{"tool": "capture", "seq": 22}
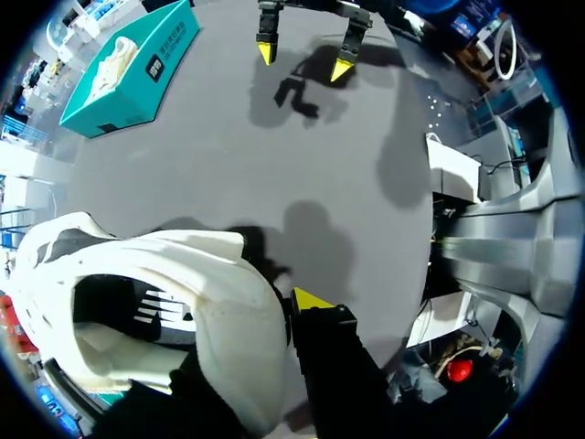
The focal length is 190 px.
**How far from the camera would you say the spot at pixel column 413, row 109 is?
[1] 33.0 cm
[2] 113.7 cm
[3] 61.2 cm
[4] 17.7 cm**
1

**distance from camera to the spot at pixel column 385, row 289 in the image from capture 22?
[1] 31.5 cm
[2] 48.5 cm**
1

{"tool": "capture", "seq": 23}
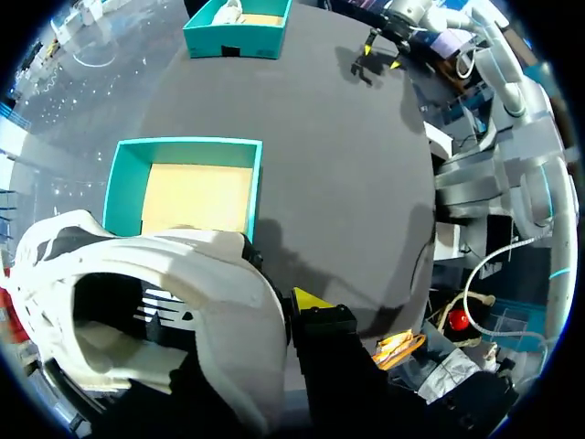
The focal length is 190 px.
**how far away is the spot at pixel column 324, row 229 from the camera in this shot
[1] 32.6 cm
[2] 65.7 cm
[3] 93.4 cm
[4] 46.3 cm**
4

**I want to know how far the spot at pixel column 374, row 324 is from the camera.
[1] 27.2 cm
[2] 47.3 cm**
2

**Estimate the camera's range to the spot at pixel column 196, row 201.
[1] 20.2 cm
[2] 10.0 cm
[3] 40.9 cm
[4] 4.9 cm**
3

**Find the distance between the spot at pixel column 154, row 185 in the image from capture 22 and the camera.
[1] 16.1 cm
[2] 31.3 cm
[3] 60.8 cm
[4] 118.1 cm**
2

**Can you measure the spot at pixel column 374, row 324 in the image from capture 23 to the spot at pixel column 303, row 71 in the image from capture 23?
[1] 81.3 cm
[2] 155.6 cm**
1

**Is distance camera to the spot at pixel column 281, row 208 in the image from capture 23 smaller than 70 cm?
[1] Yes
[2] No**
1

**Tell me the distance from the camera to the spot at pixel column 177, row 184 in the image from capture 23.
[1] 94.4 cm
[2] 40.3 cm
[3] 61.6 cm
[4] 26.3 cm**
2

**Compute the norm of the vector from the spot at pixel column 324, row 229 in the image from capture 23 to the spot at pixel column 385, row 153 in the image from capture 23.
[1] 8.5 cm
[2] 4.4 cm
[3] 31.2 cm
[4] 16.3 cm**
3

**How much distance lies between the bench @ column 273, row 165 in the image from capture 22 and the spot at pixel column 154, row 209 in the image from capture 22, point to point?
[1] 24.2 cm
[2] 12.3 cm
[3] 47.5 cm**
1

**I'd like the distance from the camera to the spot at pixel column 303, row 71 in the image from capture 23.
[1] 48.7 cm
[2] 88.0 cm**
1

